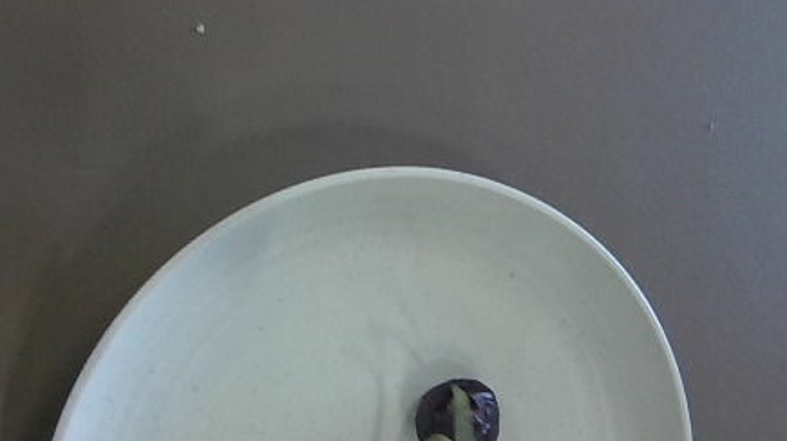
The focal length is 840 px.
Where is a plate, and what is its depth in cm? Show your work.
Position in the image: (252, 387)
Opposite edges: (80, 379), (679, 379)
Size in pixels = 679 - 80 = 599 px
Real size ~ 19.3 cm
Distance = focal length * real size / size in pixels = 840 * 19.3 / 599 = 27.1 cm
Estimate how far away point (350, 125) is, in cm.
28.5
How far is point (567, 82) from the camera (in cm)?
30.8
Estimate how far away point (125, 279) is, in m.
0.262
